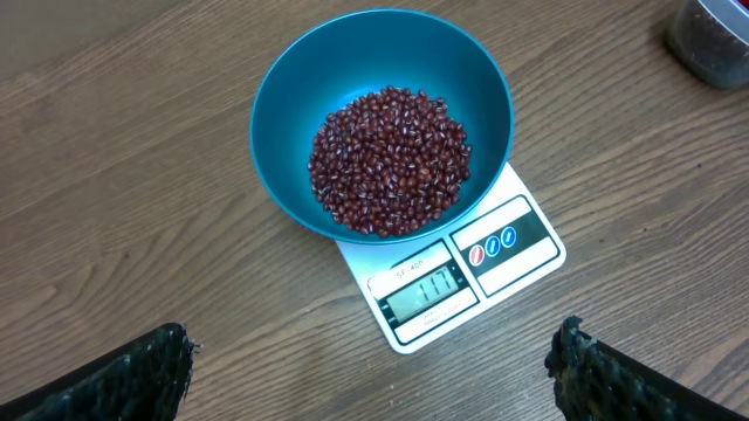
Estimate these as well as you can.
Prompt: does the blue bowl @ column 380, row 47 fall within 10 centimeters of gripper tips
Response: No.

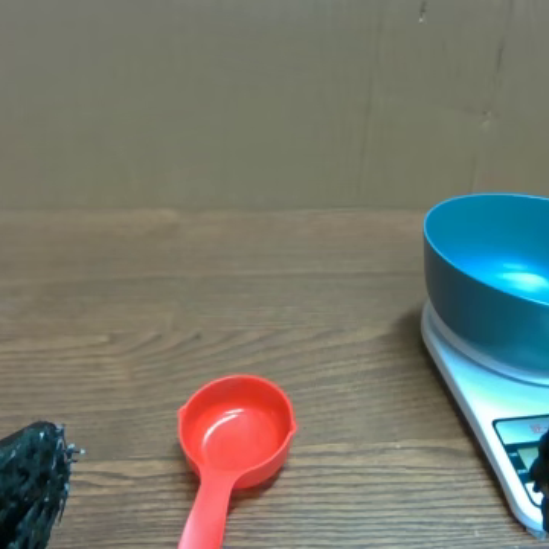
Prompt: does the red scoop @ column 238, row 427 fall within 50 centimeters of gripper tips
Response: Yes.

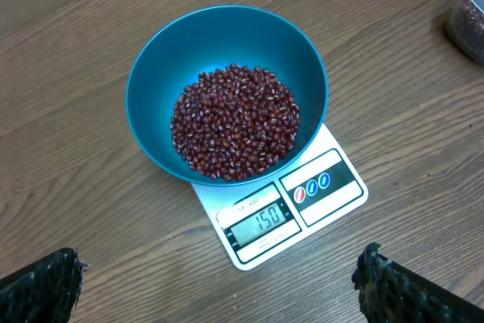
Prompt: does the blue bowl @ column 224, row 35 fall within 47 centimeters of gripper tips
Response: Yes.

